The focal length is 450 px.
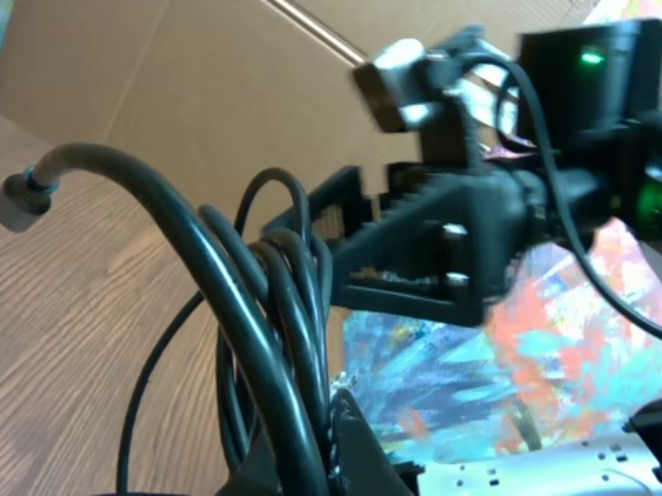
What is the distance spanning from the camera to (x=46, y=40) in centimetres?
74.7

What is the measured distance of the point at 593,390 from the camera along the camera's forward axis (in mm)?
1068

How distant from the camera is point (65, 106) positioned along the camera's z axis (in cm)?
79.1

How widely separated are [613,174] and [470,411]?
0.956 meters

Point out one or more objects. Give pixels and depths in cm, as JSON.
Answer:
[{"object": "cardboard wall", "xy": [159, 83], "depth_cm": 77.3}]

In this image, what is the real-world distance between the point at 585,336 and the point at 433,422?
409 mm

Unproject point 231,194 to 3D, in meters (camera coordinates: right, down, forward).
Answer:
(-0.191, -0.101, 0.855)

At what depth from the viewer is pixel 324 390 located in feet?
0.263

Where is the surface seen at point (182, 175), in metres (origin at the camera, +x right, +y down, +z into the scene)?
(-0.279, -0.136, 0.840)

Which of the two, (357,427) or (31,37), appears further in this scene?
(31,37)

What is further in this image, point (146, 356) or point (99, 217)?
point (99, 217)

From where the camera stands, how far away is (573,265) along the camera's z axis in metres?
0.932

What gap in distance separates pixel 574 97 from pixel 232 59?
63.6 centimetres

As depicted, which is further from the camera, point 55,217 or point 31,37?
point 31,37

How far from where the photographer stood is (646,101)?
0.253 m

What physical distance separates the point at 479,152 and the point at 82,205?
2.276 feet

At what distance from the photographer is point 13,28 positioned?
2.430 ft

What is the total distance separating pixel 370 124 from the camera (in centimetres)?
80.1
